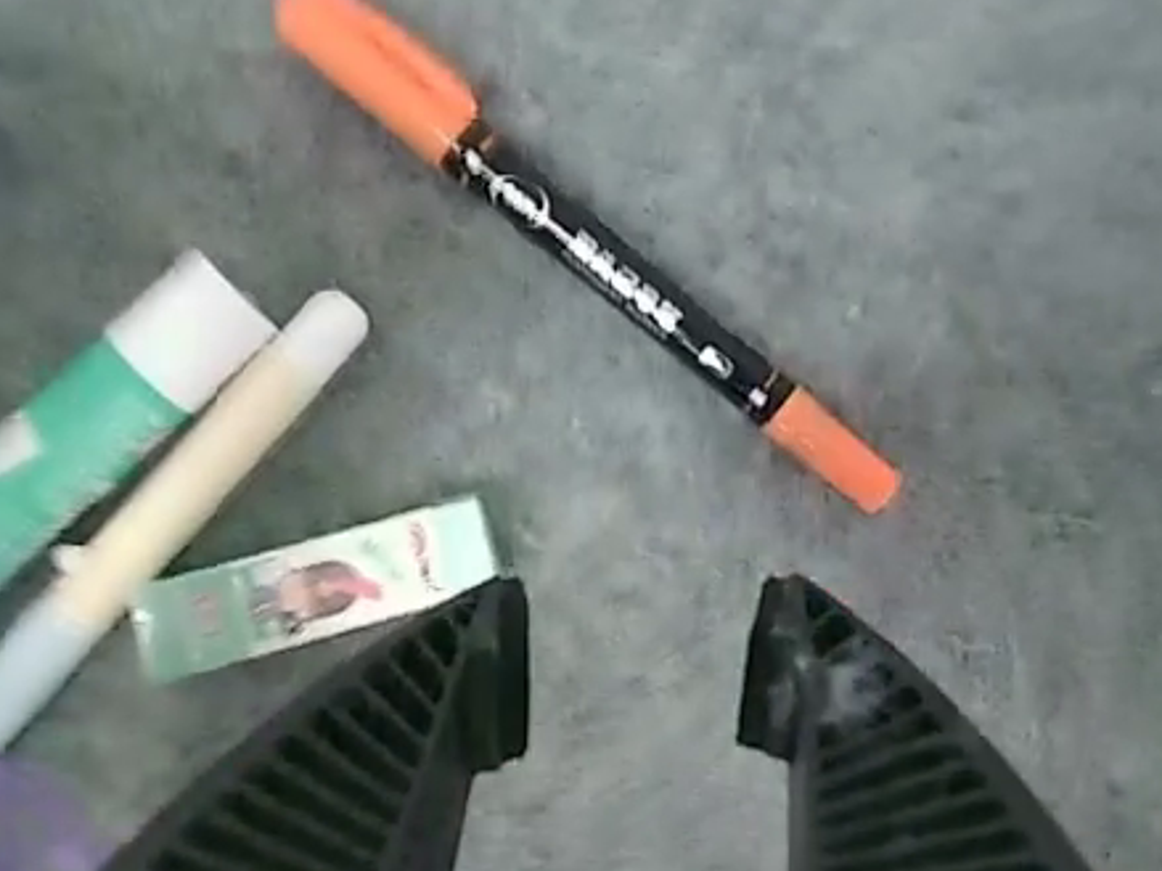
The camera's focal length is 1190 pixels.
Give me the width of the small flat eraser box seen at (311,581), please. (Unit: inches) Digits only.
0.7

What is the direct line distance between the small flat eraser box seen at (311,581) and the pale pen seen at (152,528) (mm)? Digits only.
30

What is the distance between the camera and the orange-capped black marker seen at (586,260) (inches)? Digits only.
8.4

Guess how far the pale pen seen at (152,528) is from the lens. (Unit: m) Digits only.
0.203

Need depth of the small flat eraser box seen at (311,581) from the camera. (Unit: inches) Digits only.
7.7

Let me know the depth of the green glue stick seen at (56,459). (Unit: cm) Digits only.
19.5

